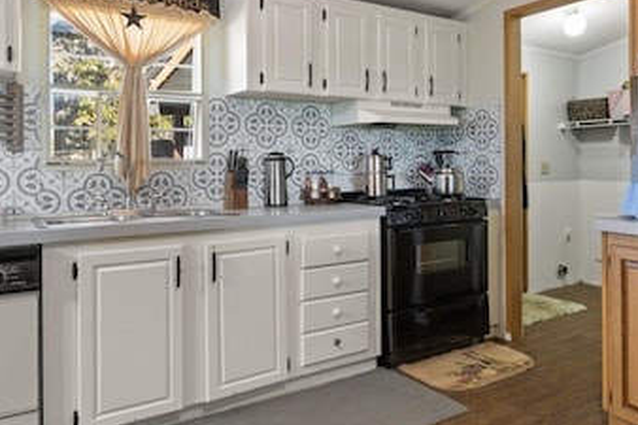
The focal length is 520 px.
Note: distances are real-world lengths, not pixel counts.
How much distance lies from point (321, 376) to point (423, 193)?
147cm

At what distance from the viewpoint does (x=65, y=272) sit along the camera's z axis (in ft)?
7.31

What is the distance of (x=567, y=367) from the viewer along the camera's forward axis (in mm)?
3059

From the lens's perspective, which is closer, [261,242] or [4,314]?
[4,314]

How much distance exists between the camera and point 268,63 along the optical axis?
3.02 m

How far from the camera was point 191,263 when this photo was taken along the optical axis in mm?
2493

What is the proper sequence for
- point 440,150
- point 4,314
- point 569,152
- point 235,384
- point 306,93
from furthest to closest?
point 569,152, point 440,150, point 306,93, point 235,384, point 4,314

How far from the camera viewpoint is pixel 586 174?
16.6 feet

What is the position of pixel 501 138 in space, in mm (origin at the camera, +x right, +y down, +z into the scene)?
(1289, -521, 3564)

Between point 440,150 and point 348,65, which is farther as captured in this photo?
point 440,150

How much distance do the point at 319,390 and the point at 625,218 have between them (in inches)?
69.7

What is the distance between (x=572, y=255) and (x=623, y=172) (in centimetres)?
96

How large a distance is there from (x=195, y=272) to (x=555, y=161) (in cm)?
386

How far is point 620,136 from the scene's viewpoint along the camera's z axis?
465 cm

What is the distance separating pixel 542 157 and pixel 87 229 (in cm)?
410

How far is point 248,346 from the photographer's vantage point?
2.67 meters

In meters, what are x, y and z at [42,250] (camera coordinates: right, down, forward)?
(-1.09, 0.14, 2.19)

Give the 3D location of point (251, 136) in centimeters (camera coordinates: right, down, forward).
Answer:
(-41, -49, 335)

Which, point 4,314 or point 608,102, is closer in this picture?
point 4,314

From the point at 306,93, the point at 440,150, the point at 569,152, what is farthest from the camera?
the point at 569,152

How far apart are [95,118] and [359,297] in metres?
1.76

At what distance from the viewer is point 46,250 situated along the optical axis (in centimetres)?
220

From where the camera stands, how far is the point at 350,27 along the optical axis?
3.30 meters
